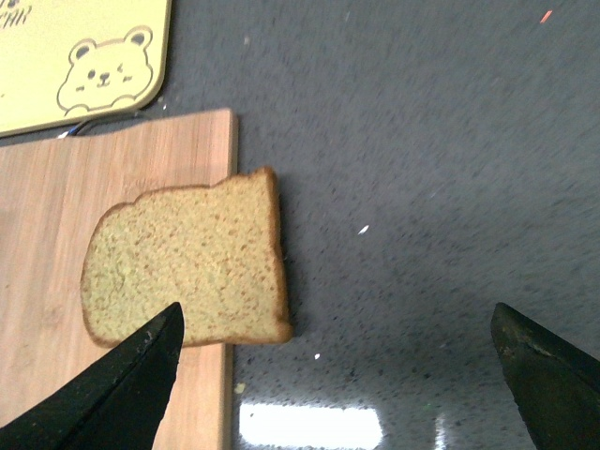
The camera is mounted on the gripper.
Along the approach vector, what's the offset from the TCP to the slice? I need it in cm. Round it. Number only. 13
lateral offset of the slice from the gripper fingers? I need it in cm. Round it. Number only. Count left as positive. +8
